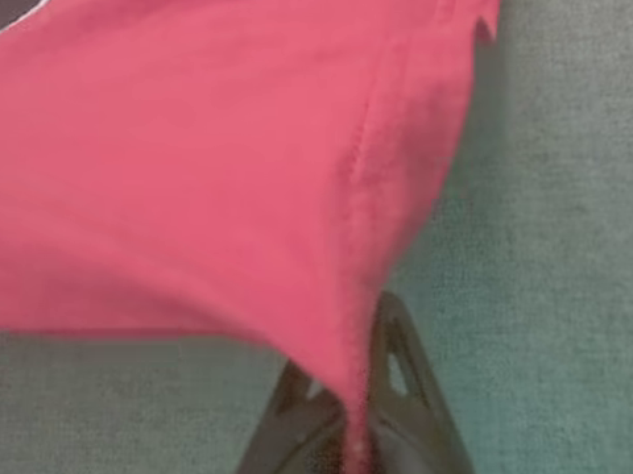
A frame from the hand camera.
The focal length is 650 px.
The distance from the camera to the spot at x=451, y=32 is 18 centimetres.
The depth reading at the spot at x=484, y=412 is 16 centimetres.
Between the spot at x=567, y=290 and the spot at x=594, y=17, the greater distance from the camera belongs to the spot at x=594, y=17.
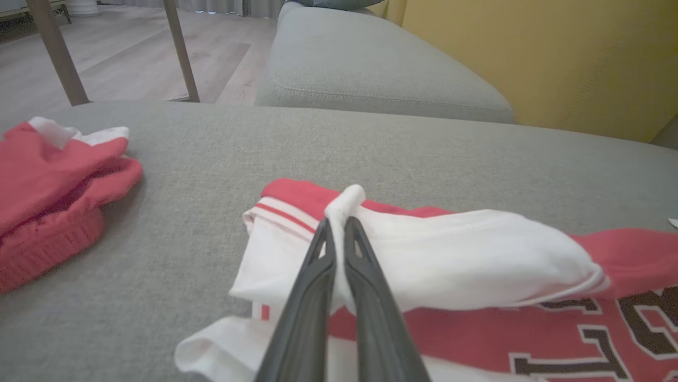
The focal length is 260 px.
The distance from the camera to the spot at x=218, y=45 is 184 centimetres.
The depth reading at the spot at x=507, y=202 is 20 centimetres.
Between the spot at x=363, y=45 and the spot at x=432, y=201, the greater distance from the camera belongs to the spot at x=363, y=45.
